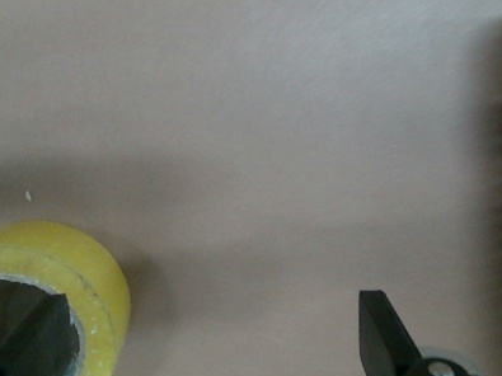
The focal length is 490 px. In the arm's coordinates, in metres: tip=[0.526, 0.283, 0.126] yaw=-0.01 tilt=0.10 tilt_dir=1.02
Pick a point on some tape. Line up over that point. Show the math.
Tape: pixel (50, 257)
Going straight down, the gripper lands at: (215, 221)
Error right in the picture: about -0.076 m
Error up in the picture: about -0.004 m
Picture right, in the arm's axes = (cos(yaw), sin(yaw)) = (cos(-0.01), sin(-0.01)) = (1.000, -0.010)
Picture up, in the arm's axes = (-sin(yaw), cos(yaw)) = (0.010, 1.000)
Move = error right * picture right + error up * picture up = -0.076 * (1.000, -0.010) + (-0.004) * (0.010, 1.000) = (-0.076, -0.003) m
New position = tip + move = (0.526, 0.283) + (-0.076, -0.003) = (0.450, 0.280) m
Distance to move = sqrt((-0.076)^2 + (-0.003)^2) = 0.076 m
Already lined up (within 0.02 m)? 0.076 >= 0.02, so no
